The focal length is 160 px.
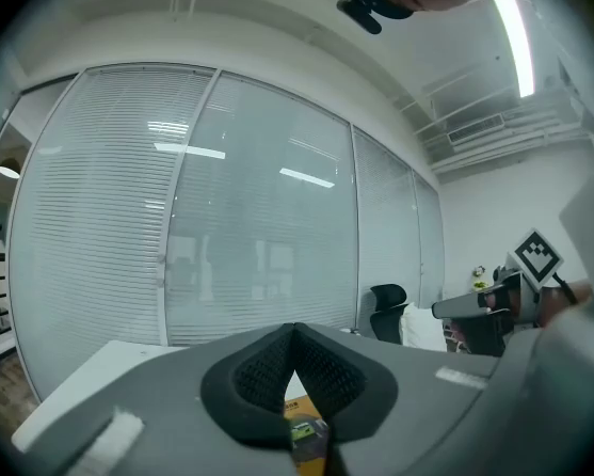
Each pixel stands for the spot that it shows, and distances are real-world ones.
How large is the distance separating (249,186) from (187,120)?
1.580 ft

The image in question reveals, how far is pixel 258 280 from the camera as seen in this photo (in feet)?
2.28

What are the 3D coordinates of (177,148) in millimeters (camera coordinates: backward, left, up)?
(-579, 539, 409)

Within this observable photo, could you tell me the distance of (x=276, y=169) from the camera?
0.80 m

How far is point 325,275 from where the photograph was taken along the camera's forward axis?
86.9 centimetres

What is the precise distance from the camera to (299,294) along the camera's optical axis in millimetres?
779

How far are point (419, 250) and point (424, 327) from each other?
1056 millimetres

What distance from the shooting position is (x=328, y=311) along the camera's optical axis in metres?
0.85

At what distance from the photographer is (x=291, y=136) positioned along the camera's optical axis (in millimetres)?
873

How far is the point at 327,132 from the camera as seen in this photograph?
3.367 ft

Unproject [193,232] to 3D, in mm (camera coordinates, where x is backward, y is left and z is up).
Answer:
(-592, 423, 26)

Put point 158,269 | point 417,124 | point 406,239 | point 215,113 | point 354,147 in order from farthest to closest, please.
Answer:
point 417,124 → point 406,239 → point 354,147 → point 215,113 → point 158,269

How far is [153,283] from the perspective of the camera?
0.49 meters

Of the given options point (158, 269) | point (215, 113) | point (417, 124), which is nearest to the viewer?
point (158, 269)

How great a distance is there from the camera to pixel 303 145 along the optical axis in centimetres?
90.4

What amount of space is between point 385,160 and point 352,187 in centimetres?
69.6

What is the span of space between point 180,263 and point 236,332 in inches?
14.76

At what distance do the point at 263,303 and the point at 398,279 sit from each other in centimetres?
117.4

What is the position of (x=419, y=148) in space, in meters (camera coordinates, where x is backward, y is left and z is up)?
(-2.018, -1.949, 1.439)

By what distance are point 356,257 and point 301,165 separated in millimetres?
662

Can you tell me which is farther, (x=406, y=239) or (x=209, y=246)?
(x=406, y=239)

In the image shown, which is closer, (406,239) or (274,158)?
(274,158)

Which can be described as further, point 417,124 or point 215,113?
point 417,124
